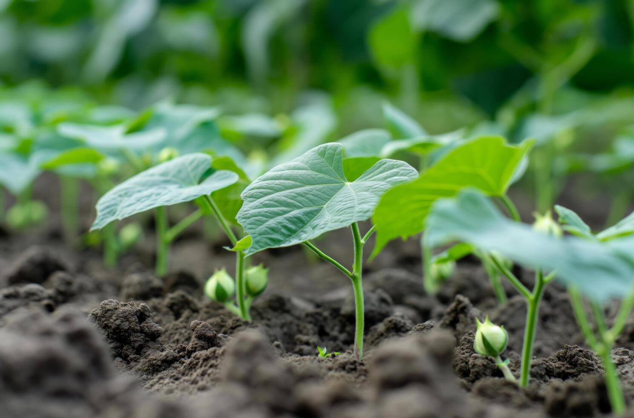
[INFO] depth reading for the seedling stem near (354, 280) (m): 0.315
[INFO] measured depth of the clod of dirt near (127, 329) (m): 0.340
[INFO] point (584, 258) depth (m): 0.238
[INFO] point-to-point distance point (584, 258)–the seedling stem near (354, 280) (m): 0.099
[INFO] point (396, 324) depth from viewpoint (m): 0.354
[INFO] Distance (point (280, 209), the clod of dirt near (127, 329)) (m): 0.092
[INFO] camera-to-point (280, 209) distance (m): 0.293
